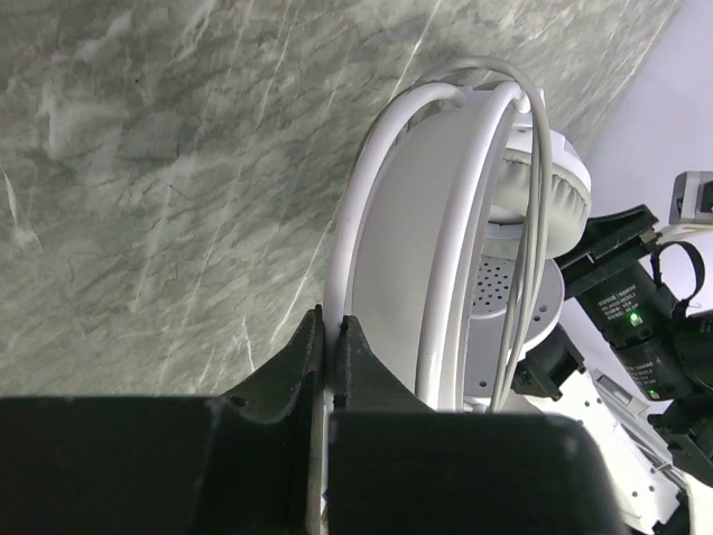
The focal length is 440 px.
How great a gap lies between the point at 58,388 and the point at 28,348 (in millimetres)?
33

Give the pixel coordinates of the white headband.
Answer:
(368,212)

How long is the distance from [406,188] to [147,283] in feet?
0.390

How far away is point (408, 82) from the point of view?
22.2 cm

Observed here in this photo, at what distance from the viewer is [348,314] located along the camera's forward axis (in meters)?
0.143

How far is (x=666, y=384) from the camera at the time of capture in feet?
1.079

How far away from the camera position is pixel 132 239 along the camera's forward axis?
6.60 inches

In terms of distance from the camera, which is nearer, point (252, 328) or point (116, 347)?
point (116, 347)

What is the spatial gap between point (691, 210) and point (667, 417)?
161mm

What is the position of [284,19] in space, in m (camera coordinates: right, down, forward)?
(-0.025, -0.087, 0.153)

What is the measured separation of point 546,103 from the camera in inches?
14.42

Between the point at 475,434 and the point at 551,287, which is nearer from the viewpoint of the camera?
the point at 475,434

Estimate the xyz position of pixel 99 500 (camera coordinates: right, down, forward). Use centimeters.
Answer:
(-1.7, 1.5, 2.8)

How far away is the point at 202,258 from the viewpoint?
0.201 m

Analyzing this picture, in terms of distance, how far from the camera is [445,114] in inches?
6.07

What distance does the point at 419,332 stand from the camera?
13.5 cm

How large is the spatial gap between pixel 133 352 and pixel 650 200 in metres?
0.676

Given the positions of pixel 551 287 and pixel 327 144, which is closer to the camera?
pixel 327 144
